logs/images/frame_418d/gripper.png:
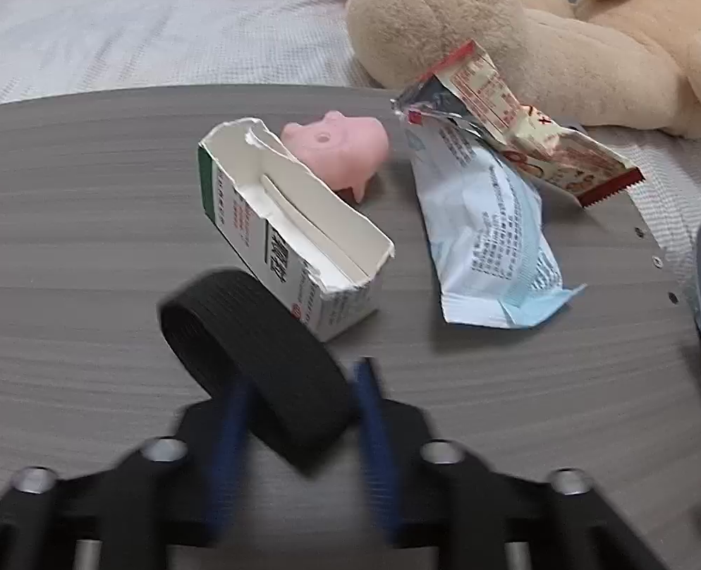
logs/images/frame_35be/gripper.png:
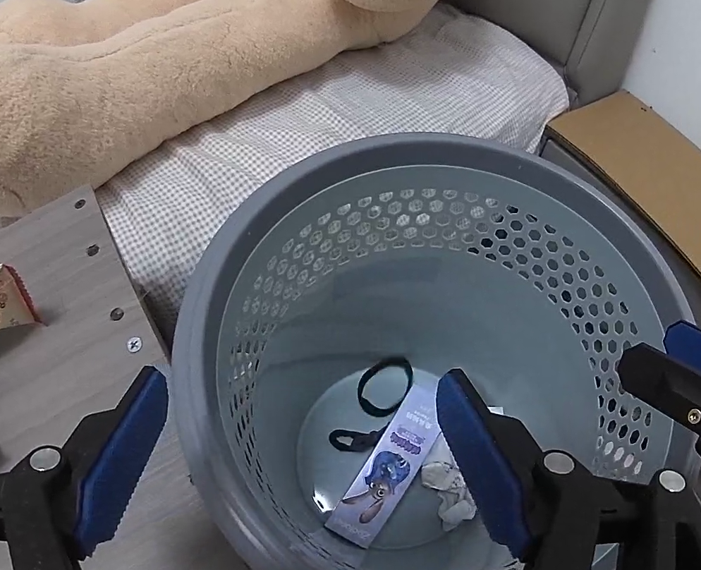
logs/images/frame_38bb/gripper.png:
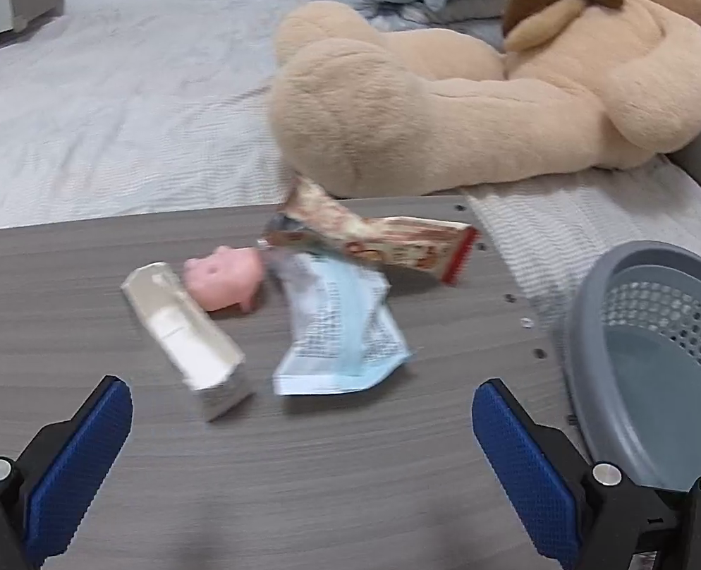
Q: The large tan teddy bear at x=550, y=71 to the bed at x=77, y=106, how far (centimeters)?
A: 84.9 centimeters
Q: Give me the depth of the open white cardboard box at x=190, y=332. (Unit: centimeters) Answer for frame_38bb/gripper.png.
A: 19.3 centimeters
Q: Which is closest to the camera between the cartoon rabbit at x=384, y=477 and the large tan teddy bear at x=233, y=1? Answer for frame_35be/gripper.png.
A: the cartoon rabbit
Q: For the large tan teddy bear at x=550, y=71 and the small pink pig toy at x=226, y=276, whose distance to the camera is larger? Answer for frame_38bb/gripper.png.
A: the large tan teddy bear
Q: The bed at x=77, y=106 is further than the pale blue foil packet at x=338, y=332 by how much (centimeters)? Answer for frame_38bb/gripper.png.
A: 41.9 centimeters
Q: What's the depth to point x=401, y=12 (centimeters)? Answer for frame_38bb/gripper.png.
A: 97.1 centimeters
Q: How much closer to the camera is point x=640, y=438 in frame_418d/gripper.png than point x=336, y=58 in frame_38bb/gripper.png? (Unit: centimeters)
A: 21.8 centimeters
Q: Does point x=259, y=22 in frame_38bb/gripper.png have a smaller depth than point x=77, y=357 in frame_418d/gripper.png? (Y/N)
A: N
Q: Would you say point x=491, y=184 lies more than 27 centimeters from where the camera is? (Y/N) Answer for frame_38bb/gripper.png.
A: Y
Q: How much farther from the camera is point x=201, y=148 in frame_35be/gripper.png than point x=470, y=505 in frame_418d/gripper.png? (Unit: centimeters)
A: 37.0 centimeters
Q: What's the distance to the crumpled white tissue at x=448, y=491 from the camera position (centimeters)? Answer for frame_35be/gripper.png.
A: 34.6 centimeters
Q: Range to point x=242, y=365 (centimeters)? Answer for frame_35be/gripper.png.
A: 21.7 centimeters
